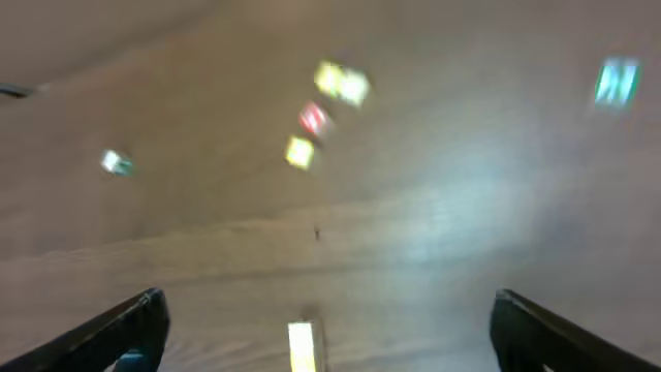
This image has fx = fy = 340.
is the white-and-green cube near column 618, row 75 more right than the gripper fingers Yes.
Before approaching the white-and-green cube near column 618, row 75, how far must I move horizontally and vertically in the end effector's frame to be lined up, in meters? It's 0.265 m to the right and 0.035 m up.
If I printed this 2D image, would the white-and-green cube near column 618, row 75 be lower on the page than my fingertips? No.
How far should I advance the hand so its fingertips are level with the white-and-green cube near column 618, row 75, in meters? It's 0.248 m.
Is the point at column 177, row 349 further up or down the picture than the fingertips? In the picture, the point at column 177, row 349 appears further down.
